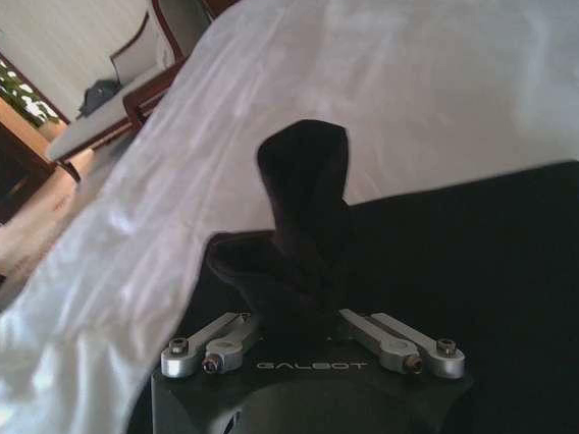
Operator: How far from the camera would you say the point at column 430, row 97 is?
A. 17 centimeters
B. 24 centimeters
C. 34 centimeters
Robot: C
Operator: If I'm looking through this camera, how far away is the point at column 256, row 90?
A. 36 centimeters
B. 57 centimeters
Robot: B
Operator: Quick one: depth of the point at column 121, row 394?
A. 15 centimeters
B. 28 centimeters
C. 55 centimeters
Robot: B
Operator: At what distance from the camera does the point at column 495, row 341 appear?
A. 37 centimeters
B. 19 centimeters
C. 145 centimeters
D. 73 centimeters
Robot: B
